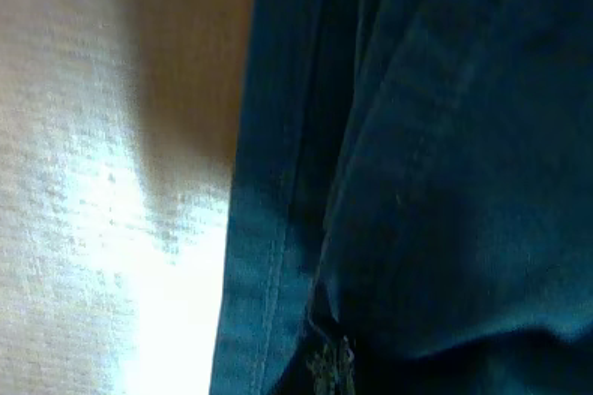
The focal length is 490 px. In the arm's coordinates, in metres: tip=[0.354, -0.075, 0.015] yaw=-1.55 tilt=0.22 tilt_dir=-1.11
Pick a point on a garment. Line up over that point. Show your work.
Garment: at (523, 170)
Going straight down, the gripper lands at: (318, 313)
Offset right in the picture ≈ 0.051 m
Offset up in the picture ≈ 0.028 m
Picture right, in the arm's axes = (cos(yaw), sin(yaw)) = (cos(-1.55), sin(-1.55)) = (0.021, -1.000)
Picture up, in the arm's axes = (-sin(yaw), cos(yaw)) = (1.000, 0.021)
Move = offset right · picture right + offset up · picture up = 0.051 · (0.021, -1.000) + 0.028 · (1.000, 0.021) = (0.029, -0.050) m
Goal = tip + move = (0.354, -0.075) + (0.029, -0.050) = (0.383, -0.125) m
Length of the move = √(0.029² + (-0.050)²) = 0.058 m
Lined up before moving (within 0.02 m)? 0.058 ≥ 0.02, so no
